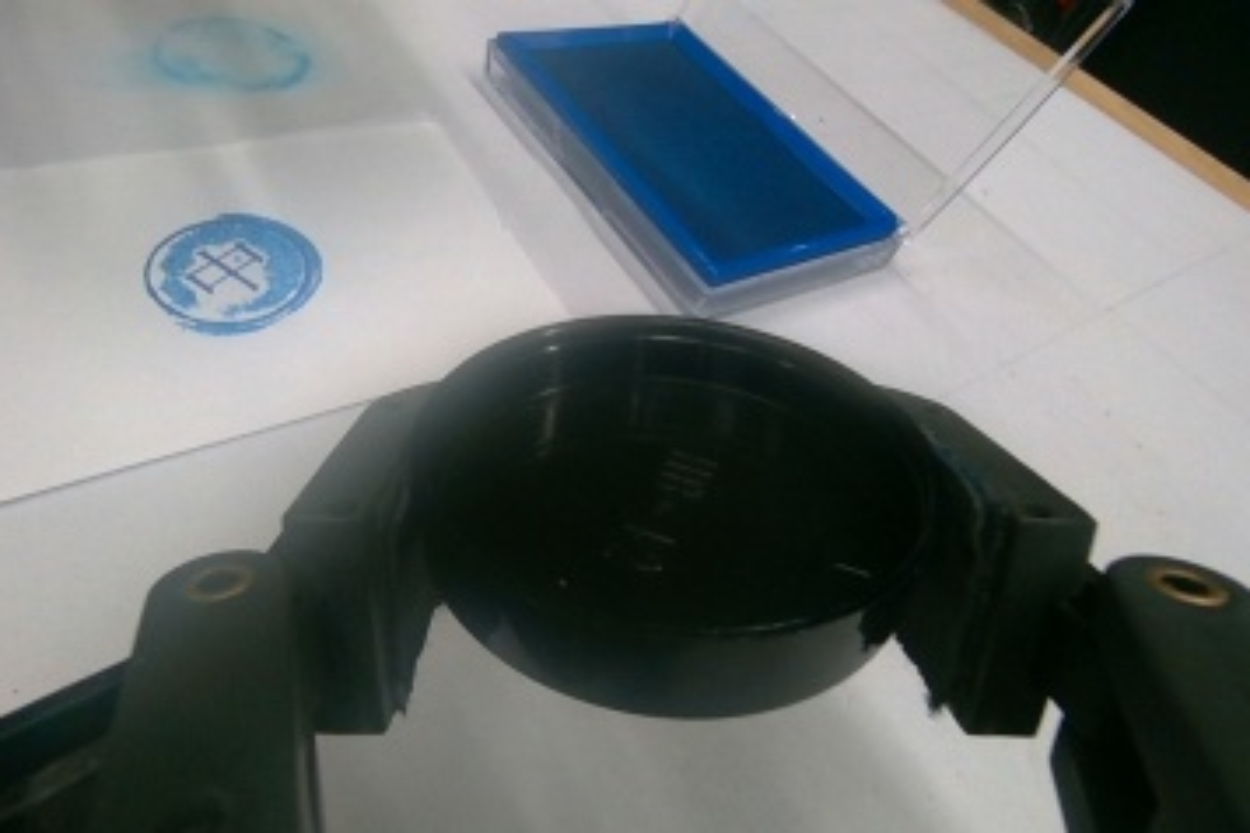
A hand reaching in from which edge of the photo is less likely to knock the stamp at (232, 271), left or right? right
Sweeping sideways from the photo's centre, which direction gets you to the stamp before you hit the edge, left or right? left
